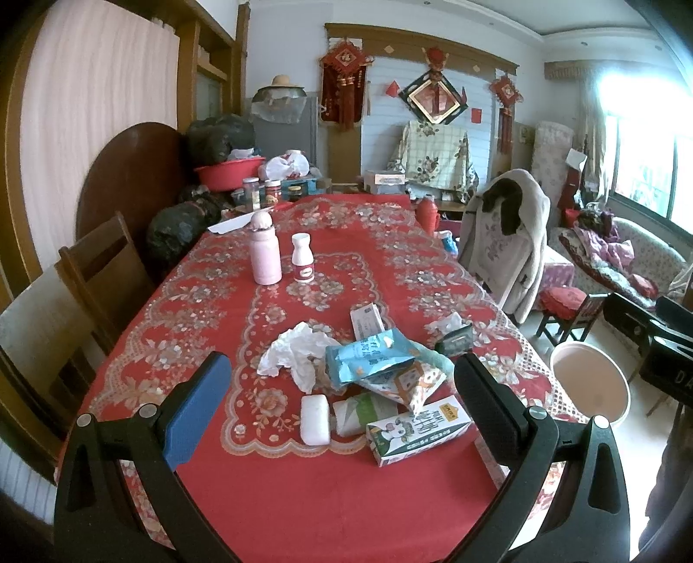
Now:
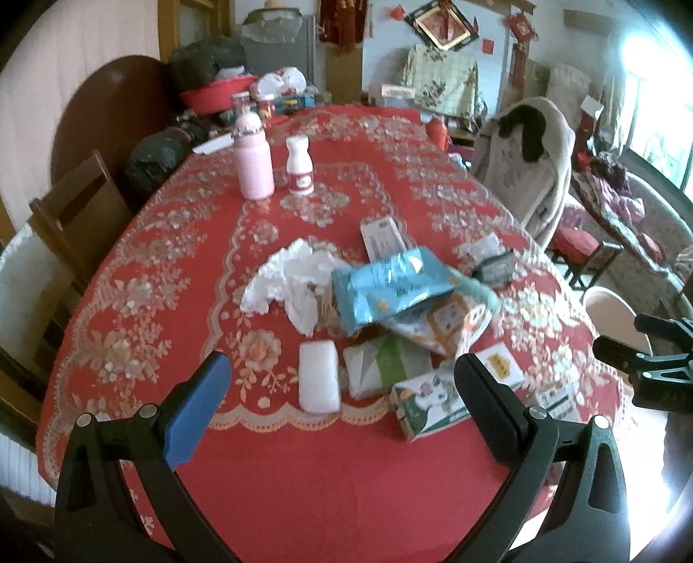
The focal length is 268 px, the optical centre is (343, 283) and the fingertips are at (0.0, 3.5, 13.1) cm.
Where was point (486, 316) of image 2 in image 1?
[440, 377]
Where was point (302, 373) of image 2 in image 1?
[303, 418]
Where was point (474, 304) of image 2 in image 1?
[430, 368]
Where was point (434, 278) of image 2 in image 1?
[401, 351]
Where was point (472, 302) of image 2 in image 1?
[427, 367]
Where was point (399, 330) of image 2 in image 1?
[371, 388]
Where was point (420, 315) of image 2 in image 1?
[389, 378]
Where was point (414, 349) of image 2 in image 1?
[384, 401]
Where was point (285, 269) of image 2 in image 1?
[291, 344]
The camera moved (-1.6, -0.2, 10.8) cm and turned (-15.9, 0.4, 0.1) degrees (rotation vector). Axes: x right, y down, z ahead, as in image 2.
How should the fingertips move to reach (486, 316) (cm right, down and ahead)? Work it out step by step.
Match in image 1: (440, 377)
Lens distortion: too large to triangulate
Estimated depth ≈ 23.8 cm
Right of the camera ≈ 14.3 cm
Down from the camera ≈ 3.4 cm
Offset = (right, down, depth) - fingertips = (14.3, 3.4, 23.8) - (0.0, 3.5, 13.1) = (14.3, -0.1, 10.7) cm
Is that point where the fingertips would close? no
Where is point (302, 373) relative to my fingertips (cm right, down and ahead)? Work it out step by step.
Match in image 1: (303, 418)
Lens distortion: too large to triangulate
Estimated depth ≈ 20.7 cm
Right of the camera ≈ -3.3 cm
Down from the camera ≈ 7.3 cm
Offset = (right, down, depth) - fingertips = (-3.3, 7.3, 20.7) - (0.0, 3.5, 13.1) = (-3.3, 3.8, 7.6) cm
Is that point where the fingertips would close? no
